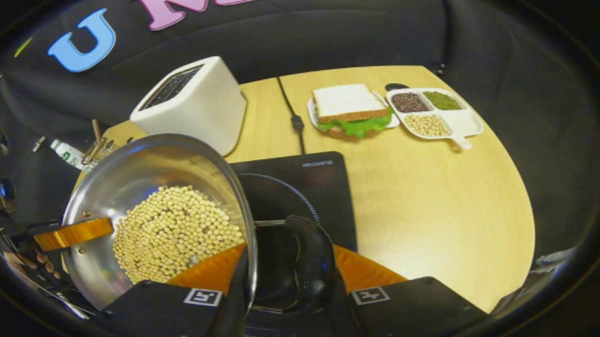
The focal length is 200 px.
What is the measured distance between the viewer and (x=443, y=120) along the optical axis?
0.840ft

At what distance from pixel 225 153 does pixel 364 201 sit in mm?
224

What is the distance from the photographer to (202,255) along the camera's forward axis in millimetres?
155

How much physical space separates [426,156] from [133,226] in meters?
0.40

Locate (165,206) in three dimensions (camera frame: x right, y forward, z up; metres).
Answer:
(-0.151, 0.187, -0.047)

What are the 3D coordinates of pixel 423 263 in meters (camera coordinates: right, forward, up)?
(0.143, 0.165, -0.117)

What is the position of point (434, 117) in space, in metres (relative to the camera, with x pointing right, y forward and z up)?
(0.226, 0.263, 0.099)

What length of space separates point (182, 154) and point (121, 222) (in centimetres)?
15.4

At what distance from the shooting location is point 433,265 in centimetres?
16.0

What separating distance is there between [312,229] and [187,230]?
0.444 ft

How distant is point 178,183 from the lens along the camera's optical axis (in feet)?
0.65

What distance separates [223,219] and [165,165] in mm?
95

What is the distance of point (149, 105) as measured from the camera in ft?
0.74

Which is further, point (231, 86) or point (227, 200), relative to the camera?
point (231, 86)

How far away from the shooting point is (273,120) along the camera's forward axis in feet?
1.13

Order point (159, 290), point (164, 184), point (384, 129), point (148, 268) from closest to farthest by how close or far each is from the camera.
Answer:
point (159, 290) → point (148, 268) → point (164, 184) → point (384, 129)

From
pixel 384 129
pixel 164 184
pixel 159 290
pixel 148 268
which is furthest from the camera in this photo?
pixel 384 129

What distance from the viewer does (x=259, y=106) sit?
1.238 ft

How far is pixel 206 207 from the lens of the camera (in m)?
0.19

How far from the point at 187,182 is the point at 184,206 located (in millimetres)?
31

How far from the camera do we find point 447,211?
0.20 m

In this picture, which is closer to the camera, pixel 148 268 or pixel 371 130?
pixel 148 268

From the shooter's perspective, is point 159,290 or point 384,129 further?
point 384,129
